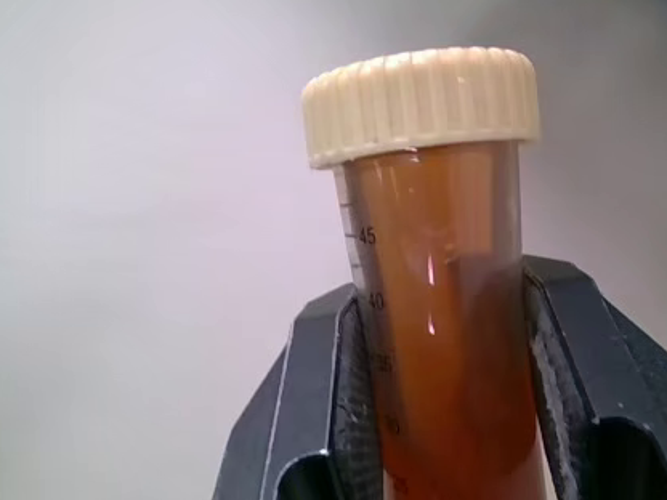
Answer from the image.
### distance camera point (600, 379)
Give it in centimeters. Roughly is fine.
Around 6 cm.

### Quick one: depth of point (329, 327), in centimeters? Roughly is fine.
8 cm from the camera.

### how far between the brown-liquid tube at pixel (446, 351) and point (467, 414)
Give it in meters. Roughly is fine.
The distance is about 0.01 m.

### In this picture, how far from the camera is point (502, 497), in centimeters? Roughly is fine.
It's about 8 cm away.

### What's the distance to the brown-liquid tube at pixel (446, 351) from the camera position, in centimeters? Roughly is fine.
Approximately 8 cm.

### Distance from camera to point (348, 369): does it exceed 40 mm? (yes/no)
yes

